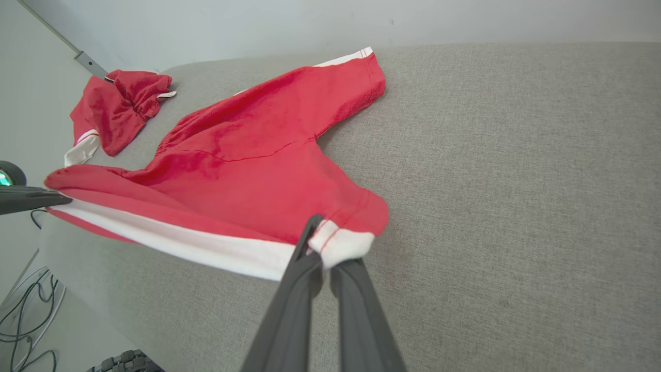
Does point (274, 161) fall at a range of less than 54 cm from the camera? yes
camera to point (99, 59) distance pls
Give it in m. about 1.023 m
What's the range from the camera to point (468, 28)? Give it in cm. about 51.4 cm
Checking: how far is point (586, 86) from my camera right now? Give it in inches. about 9.5 in
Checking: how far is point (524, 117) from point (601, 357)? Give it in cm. about 19.9 cm
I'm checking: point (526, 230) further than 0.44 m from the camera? no
